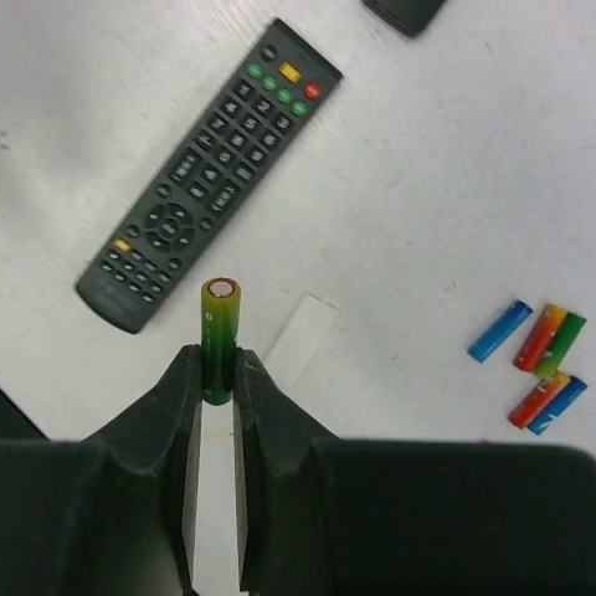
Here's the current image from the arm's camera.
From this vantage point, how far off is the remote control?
25.0 centimetres

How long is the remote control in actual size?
18.4 centimetres

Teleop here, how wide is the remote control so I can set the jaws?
4.5 centimetres

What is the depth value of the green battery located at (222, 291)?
12.4 centimetres

